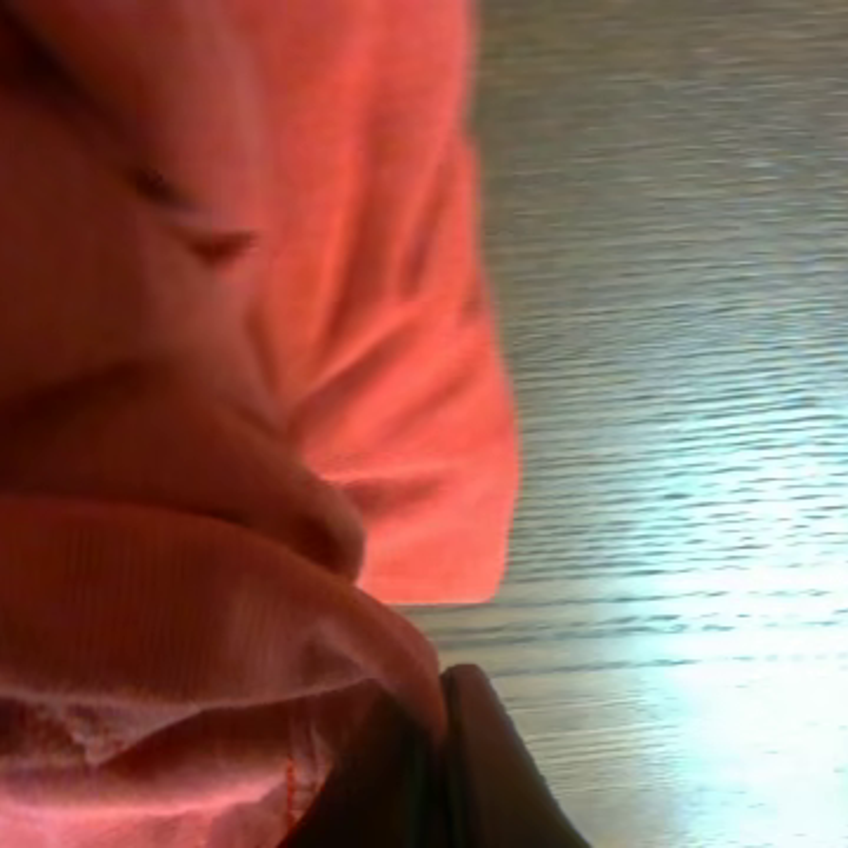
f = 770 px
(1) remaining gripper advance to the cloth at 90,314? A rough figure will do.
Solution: 4 cm
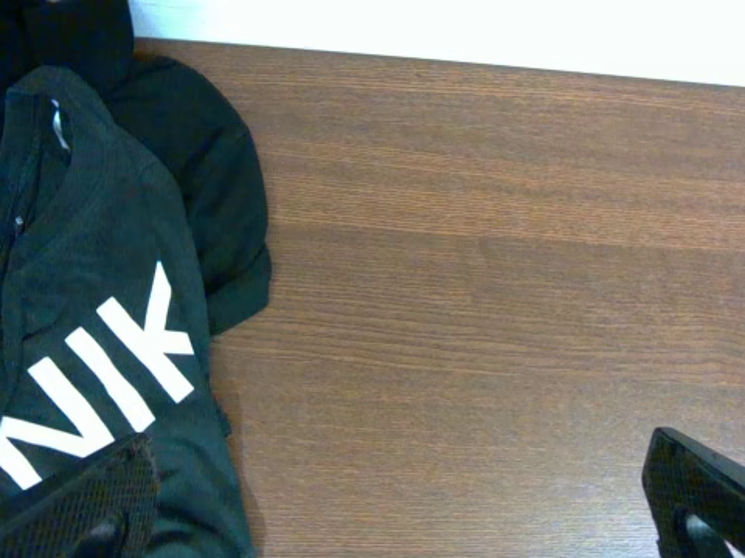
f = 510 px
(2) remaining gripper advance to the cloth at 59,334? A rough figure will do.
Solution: 22 cm
